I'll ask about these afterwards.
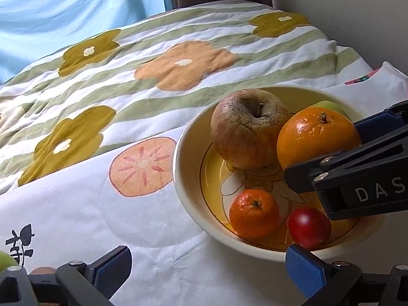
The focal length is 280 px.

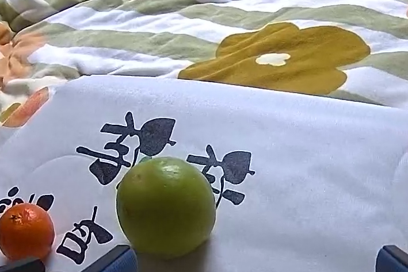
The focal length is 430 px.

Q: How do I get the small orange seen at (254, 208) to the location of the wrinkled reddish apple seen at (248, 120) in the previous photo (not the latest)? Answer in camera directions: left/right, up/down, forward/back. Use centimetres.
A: left by 0.2 / up by 6.8 / forward by 1.6
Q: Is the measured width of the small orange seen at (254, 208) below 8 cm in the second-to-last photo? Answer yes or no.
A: Yes.
